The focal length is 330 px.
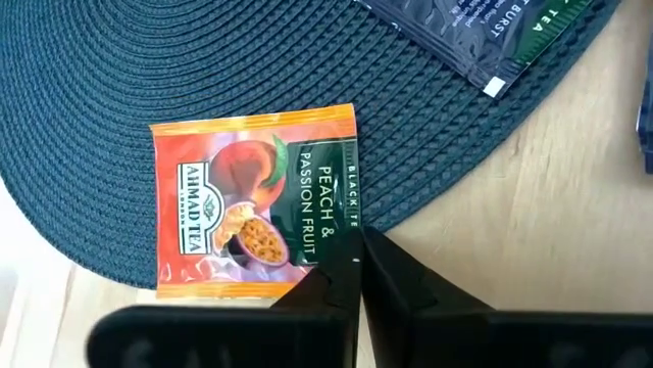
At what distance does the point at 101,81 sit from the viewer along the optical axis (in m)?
0.176

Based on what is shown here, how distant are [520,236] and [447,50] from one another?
0.203ft

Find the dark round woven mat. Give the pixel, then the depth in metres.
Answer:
(121,61), 0.171 metres

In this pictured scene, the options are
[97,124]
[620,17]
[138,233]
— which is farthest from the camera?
[97,124]

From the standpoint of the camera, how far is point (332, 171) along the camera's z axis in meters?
0.110

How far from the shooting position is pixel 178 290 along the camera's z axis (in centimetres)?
11.6

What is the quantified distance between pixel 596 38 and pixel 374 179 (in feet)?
0.243

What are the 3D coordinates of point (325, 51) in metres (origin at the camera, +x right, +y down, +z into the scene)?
(-0.001, -0.052, 0.126)

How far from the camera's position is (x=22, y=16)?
20.4 centimetres

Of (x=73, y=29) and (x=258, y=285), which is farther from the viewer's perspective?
(x=73, y=29)

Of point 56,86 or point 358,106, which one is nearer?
point 358,106

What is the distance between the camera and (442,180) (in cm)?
10.2

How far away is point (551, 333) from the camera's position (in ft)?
0.111

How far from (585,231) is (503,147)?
31mm

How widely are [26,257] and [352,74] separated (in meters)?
0.211

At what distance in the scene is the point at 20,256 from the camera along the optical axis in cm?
19.0

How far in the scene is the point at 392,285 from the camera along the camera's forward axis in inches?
2.76

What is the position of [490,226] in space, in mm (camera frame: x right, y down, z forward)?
(48, 12, 97)

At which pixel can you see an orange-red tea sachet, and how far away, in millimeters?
(245, 199), 113 millimeters
